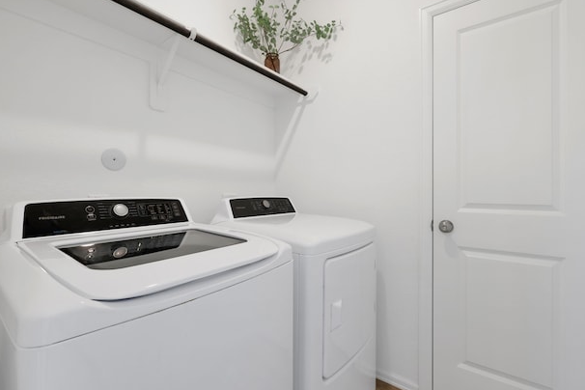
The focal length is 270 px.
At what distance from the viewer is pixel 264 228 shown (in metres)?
1.15

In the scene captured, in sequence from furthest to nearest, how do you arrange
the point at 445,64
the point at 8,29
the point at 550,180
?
the point at 445,64, the point at 550,180, the point at 8,29

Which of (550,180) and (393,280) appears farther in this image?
(393,280)

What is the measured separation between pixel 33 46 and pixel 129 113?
0.38 m

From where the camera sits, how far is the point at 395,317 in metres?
1.57

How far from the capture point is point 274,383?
0.81 meters

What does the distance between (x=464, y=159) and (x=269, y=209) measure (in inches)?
42.6

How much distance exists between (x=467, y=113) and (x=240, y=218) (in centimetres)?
128

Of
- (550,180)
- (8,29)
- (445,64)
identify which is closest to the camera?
(8,29)

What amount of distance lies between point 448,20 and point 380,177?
2.86 ft

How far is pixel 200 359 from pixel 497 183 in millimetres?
1456

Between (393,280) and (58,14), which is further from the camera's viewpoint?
(393,280)

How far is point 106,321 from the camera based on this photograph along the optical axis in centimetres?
46

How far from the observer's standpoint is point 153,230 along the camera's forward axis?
103 cm

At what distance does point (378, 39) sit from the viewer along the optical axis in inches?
63.9

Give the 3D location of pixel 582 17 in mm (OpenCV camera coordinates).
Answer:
(1197, -732, 1133)

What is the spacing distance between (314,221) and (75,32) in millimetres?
1316

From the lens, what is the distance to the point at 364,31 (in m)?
1.67

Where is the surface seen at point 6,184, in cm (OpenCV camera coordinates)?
(-103, -4, 94)

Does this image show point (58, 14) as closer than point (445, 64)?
Yes

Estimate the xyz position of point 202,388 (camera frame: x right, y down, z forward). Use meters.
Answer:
(-0.20, 0.44, 0.60)

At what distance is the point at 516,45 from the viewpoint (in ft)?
4.13

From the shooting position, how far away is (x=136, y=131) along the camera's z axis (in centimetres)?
129
